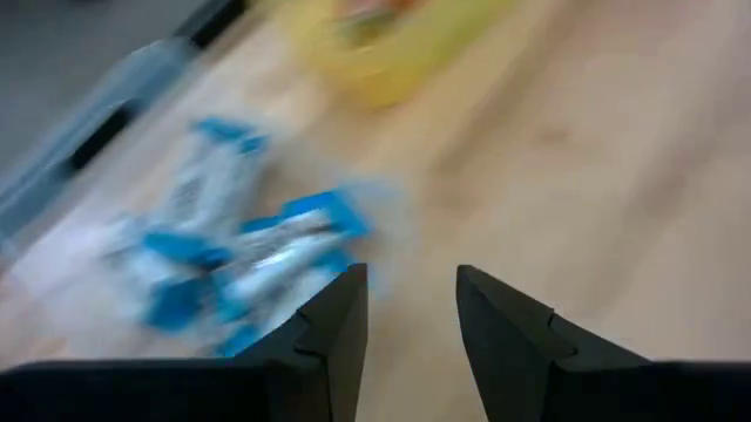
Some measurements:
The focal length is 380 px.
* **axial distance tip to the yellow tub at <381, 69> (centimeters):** 14.5
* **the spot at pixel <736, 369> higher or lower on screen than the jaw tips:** lower
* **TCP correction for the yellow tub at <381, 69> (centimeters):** 0.9 to the left, then 5.9 up
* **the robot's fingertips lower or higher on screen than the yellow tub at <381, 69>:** lower
